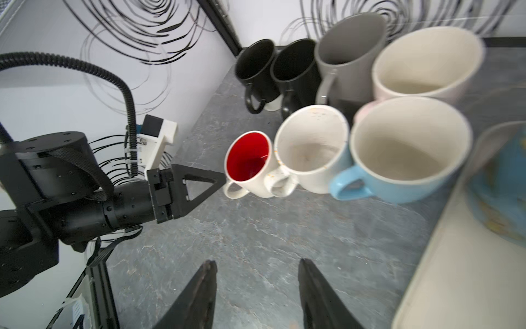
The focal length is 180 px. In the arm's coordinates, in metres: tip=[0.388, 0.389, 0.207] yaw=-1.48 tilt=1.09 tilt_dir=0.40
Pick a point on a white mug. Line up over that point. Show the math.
White mug: at (254, 155)
Spot straight below the gripper: (330, 275)
Offset right in the picture ≈ -0.077 m
Offset up in the picture ≈ 0.166 m
Picture right, in the arm's axes = (cos(yaw), sin(yaw)) = (cos(-1.48), sin(-1.48)) = (0.091, -0.996)
Picture up, in the arm's axes = (-sin(yaw), cos(yaw)) = (0.996, 0.091)
Move = offset right · picture right + offset up · picture up = -0.077 · (0.091, -0.996) + 0.166 · (0.996, 0.091) = (0.158, 0.092) m
Target = tip + move = (0.388, 0.389) + (0.158, 0.092) = (0.546, 0.481) m
Distance to move = √(0.158² + 0.092²) = 0.183 m
Lined up to begin with (within 0.02 m)? 0.183 ≥ 0.02, so no
